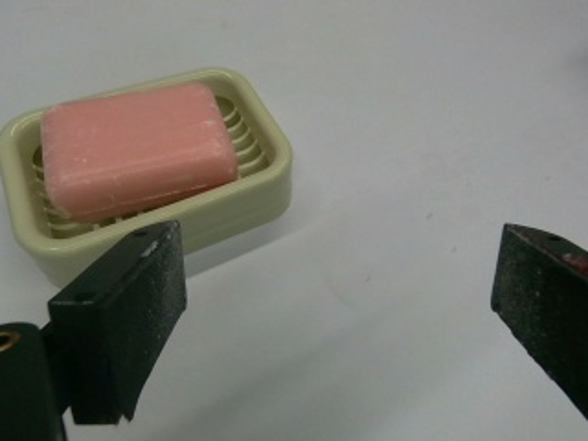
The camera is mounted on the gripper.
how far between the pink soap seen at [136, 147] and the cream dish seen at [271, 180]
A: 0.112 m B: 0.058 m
B: 0.058 m
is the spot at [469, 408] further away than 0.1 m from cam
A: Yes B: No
A: Yes
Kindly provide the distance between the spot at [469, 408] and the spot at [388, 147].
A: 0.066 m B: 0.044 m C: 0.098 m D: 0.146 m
D: 0.146 m
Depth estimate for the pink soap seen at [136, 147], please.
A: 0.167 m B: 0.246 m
A: 0.167 m
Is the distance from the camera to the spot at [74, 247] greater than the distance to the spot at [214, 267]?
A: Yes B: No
B: No
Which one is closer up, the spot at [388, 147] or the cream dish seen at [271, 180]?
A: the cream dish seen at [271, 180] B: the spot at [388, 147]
A: the cream dish seen at [271, 180]
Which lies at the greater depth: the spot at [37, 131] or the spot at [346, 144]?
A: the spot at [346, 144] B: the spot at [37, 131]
A: the spot at [346, 144]
